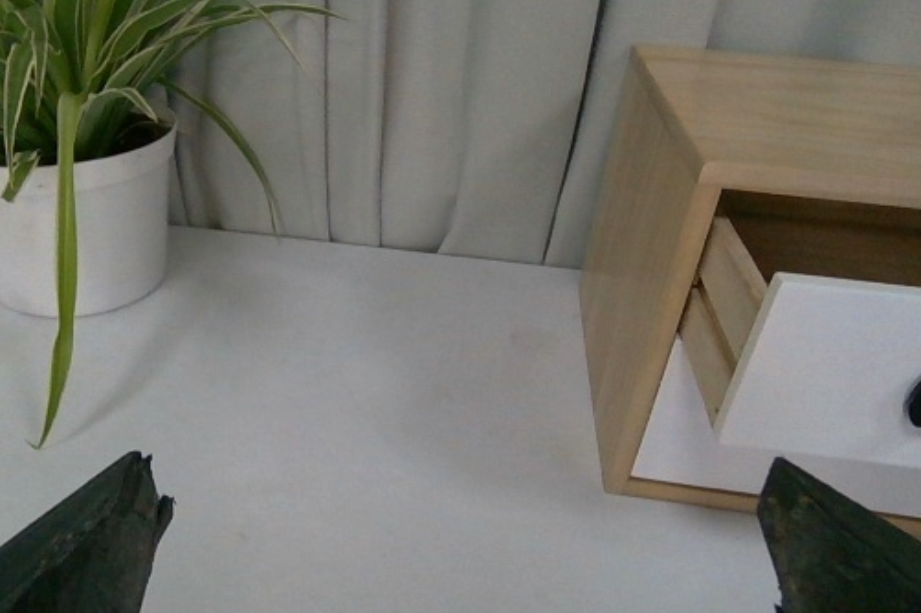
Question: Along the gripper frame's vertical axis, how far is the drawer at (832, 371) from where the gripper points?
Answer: 7.8 cm down.

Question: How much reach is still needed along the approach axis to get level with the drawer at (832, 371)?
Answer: About 15.6 cm.

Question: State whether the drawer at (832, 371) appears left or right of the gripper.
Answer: Right.

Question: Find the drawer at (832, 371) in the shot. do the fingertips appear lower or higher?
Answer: Lower.

